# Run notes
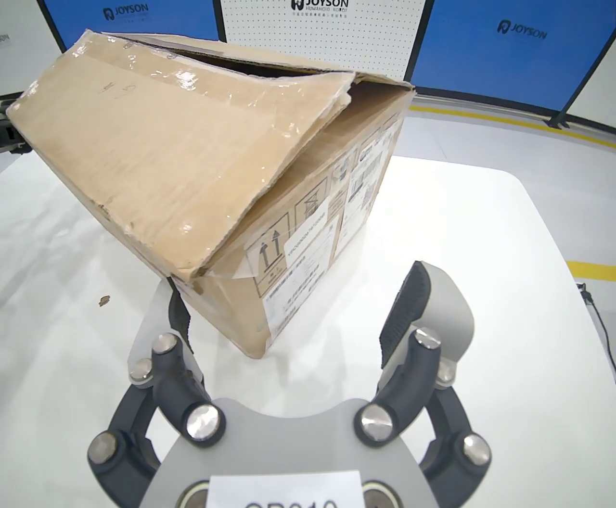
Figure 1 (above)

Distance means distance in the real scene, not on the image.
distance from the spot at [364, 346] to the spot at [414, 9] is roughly 239.3 centimetres
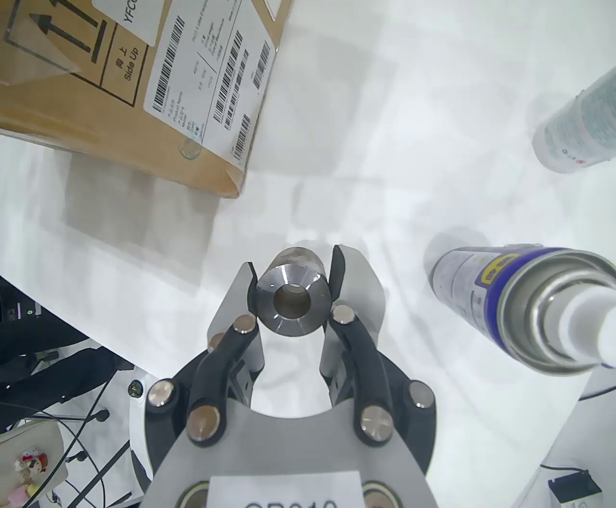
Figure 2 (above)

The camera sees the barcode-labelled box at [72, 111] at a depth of 8.1 centimetres.
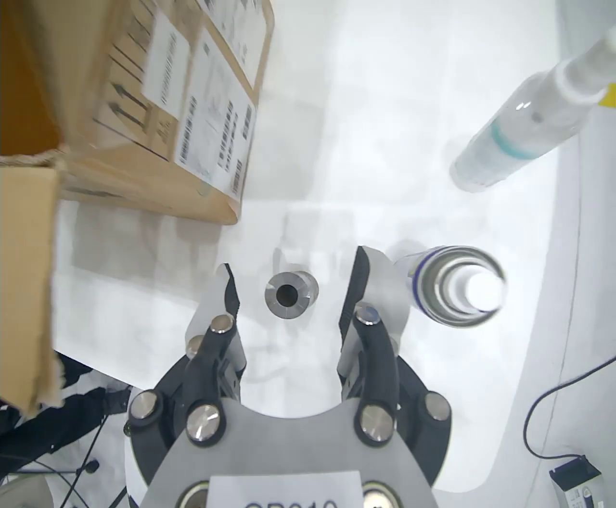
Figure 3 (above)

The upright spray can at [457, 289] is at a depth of 10.5 centimetres.
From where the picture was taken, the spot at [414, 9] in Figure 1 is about 151.8 centimetres away.
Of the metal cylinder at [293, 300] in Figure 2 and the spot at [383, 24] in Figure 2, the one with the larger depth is the spot at [383, 24] in Figure 2.
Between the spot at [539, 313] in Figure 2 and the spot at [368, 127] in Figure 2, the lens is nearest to the spot at [539, 313] in Figure 2.
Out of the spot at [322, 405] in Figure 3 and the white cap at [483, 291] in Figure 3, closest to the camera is the white cap at [483, 291] in Figure 3.
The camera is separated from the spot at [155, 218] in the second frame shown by 23.8 centimetres.
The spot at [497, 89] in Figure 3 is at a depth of 19.9 centimetres.
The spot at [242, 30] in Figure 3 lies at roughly 18.6 centimetres from the camera.
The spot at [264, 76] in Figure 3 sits 24.8 centimetres from the camera.
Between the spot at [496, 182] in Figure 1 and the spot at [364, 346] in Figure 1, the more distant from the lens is the spot at [496, 182] in Figure 1.
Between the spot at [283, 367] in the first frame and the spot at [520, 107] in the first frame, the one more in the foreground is the spot at [283, 367] in the first frame.
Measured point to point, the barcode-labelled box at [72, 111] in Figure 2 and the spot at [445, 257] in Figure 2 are 20.3 centimetres apart.
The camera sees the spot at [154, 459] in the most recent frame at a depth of 6.3 centimetres.
